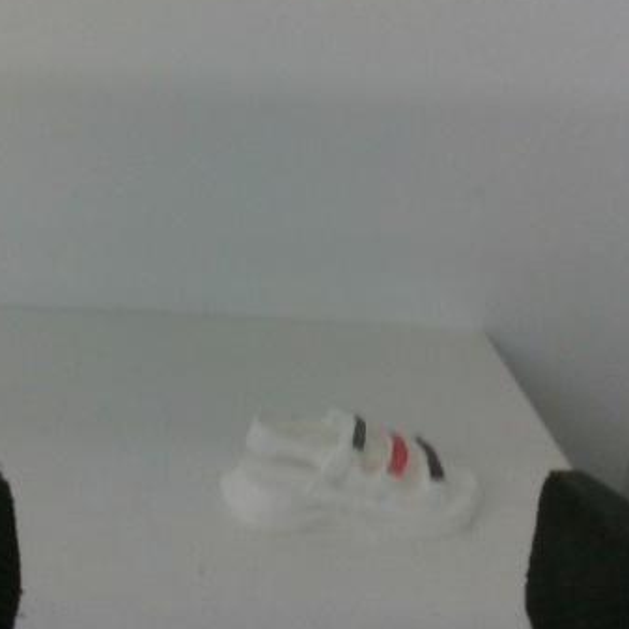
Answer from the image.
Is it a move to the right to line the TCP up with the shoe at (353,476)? yep
